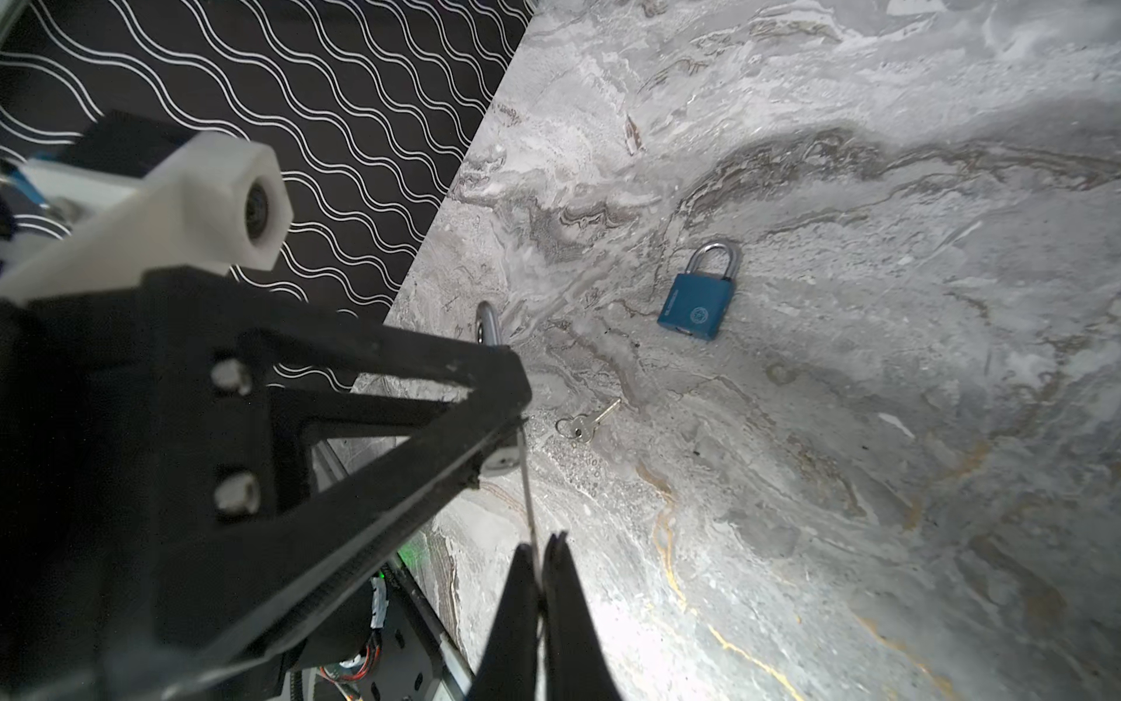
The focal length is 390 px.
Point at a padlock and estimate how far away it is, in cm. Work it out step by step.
Position in the image: (698, 298)
Opposite edges: (677, 275), (730, 297)
Span in pixels = sqrt((730 - 677)^2 + (297 - 275)^2) = 57 px
Actual span ≈ 3.6 cm
Distance = focal length * actual span / span in pixels = 390 * 3.6 / 57 = 24.6 cm
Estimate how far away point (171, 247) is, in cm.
11.1
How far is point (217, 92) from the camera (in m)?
0.421
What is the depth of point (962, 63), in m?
0.211
